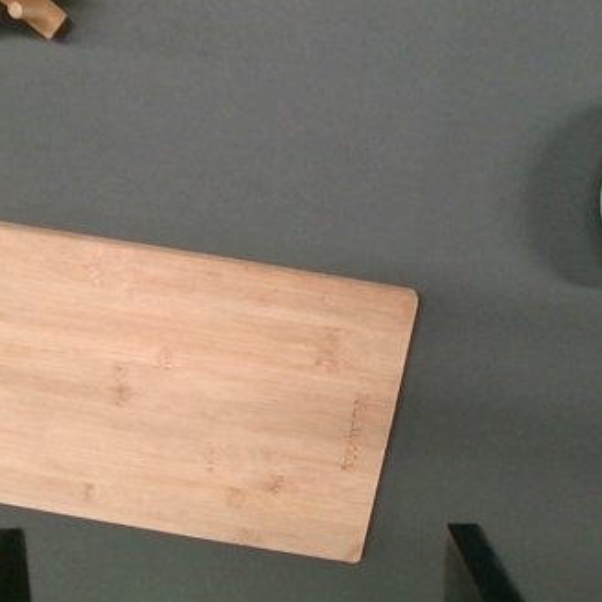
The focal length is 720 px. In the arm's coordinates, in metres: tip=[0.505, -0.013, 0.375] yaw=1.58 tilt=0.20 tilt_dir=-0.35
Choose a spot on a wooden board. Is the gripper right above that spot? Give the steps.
Wooden board: pixel (170, 391)
Going straight down, the gripper lands at: (304, 247)
Gap right in the picture ≈ -0.106 m
Gap up in the picture ≈ -0.112 m
Picture right, in the arm's axes = (cos(yaw), sin(yaw)) = (cos(1.58), sin(1.58)) = (-0.009, 1.000)
Picture up, in the arm's axes = (-sin(yaw), cos(yaw)) = (-1.000, -0.009)
Move = gap right × picture right + gap up × picture up = -0.106 × (-0.009, 1.000) + (-0.112) × (-1.000, -0.009) = (0.113, -0.105) m
Goal = tip + move = (0.505, -0.013) + (0.113, -0.105) = (0.618, -0.118) m
Distance to move = √(0.113² + (-0.105)²) = 0.154 m
Lined up (within 0.02 m)? 0.154 ≥ 0.02, so no
